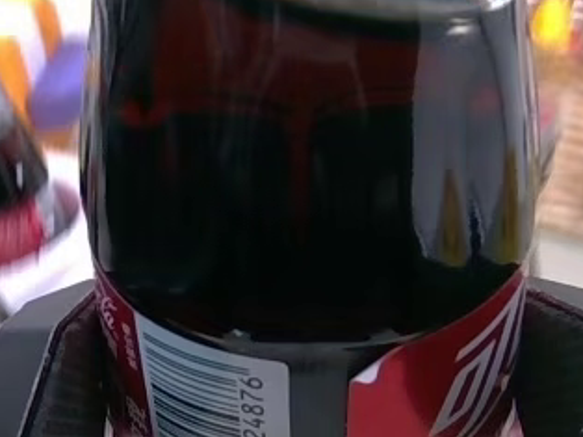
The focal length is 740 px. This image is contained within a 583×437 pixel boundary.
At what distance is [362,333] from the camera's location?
67 millimetres

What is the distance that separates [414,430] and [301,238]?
0.93 inches

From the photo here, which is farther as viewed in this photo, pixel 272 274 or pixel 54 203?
pixel 54 203

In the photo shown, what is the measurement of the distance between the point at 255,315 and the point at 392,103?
0.022 metres

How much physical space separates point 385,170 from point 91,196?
30 millimetres

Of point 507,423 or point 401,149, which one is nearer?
point 401,149

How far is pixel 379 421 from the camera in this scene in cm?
7.1

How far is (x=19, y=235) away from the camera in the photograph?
25.1 cm

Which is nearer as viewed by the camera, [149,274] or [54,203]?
[149,274]

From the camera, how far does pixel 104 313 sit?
7.6cm

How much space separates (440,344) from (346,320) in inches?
0.40

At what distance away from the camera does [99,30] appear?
0.071 metres

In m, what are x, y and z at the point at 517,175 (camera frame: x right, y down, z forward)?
(0.021, -0.004, 0.072)

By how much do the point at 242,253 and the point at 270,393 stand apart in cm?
1.3

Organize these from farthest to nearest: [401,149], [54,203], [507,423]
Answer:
1. [54,203]
2. [507,423]
3. [401,149]

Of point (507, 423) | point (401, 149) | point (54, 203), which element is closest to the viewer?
point (401, 149)

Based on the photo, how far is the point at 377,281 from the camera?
0.219ft

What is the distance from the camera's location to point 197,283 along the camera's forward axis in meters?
0.067

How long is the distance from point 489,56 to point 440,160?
11 millimetres

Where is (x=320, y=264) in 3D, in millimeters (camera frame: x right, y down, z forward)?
(2, 4, 66)

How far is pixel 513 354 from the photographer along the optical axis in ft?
0.272

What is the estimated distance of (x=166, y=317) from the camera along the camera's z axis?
0.224 feet

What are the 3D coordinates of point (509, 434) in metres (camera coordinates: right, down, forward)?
(0.026, 0.026, 0.091)
